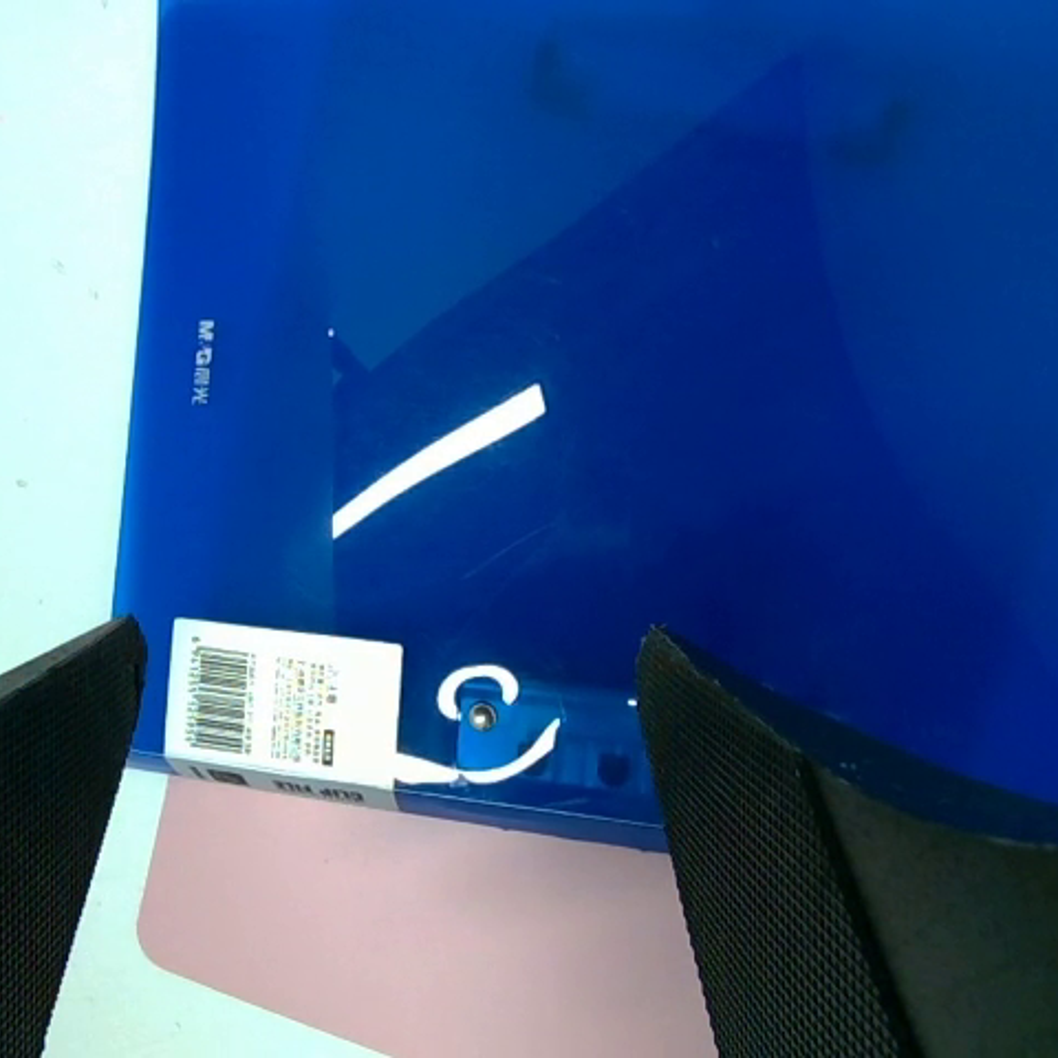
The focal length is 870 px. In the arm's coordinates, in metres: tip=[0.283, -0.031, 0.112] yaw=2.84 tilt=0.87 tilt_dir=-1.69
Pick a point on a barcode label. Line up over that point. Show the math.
Barcode label: at (223, 673)
Spot straight below the gripper: (472, 589)
Error right in the picture ≈ -0.072 m
Error up in the picture ≈ -0.027 m
Picture right, in the arm's axes = (cos(yaw), sin(yaw)) = (cos(2.84), sin(2.84)) = (-0.955, 0.297)
Picture up, in the arm's axes = (-sin(yaw), cos(yaw)) = (-0.297, -0.955)
Move = error right * picture right + error up * picture up = -0.072 * (-0.955, 0.297) + (-0.027) * (-0.297, -0.955) = (0.077, 0.004) m
New position = tip + move = (0.283, -0.031) + (0.077, 0.004) = (0.360, -0.027) m
Length of the move = sqrt(0.077^2 + 0.004^2) = 0.077 m
Lined up before moving (within 0.02 m)? 0.077 >= 0.02, so no
